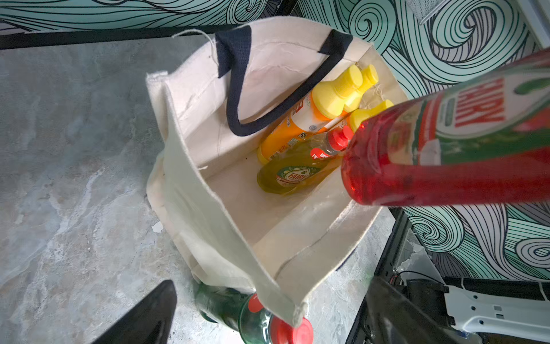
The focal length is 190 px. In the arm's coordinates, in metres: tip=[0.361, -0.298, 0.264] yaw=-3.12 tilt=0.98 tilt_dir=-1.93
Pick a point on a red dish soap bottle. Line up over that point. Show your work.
Red dish soap bottle: pixel (446, 149)
Going straight down, the gripper lands at: (195, 273)
Gap right in the image: about 0.077 m
Gap up in the image: about 0.062 m
Image right, in the arm's axes = (cos(yaw), sin(yaw)) = (cos(-3.12), sin(-3.12)) = (-1.000, -0.022)
Image up, in the arm's axes = (-sin(yaw), cos(yaw)) = (0.022, -1.000)
Move = gap right * image right + gap up * image up = 0.077 * (-1.000, -0.022) + 0.062 * (0.022, -1.000) = (-0.076, -0.064) m
Goal = tip + move = (0.361, -0.298) + (-0.076, -0.064) = (0.285, -0.362) m
Distance to move = sqrt((-0.076)^2 + (-0.064)^2) = 0.099 m
Lined up already (within 0.02 m)? 0.099 >= 0.02, so no
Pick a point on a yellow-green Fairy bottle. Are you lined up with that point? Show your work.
Yellow-green Fairy bottle: pixel (297, 169)
Going straight down, the gripper lands at: (195, 273)
Gap right in the image: about 0.130 m
Gap up in the image: about 0.148 m
Image right, in the arm's axes = (cos(yaw), sin(yaw)) = (cos(-3.12), sin(-3.12)) = (-1.000, -0.022)
Image up, in the arm's axes = (-sin(yaw), cos(yaw)) = (0.022, -1.000)
Move = gap right * image right + gap up * image up = 0.130 * (-1.000, -0.022) + 0.148 * (0.022, -1.000) = (-0.127, -0.151) m
Goal = tip + move = (0.361, -0.298) + (-0.127, -0.151) = (0.234, -0.449) m
Distance to move = sqrt((-0.127)^2 + (-0.151)^2) = 0.197 m
Lined up (within 0.02 m)? 0.197 >= 0.02, so no
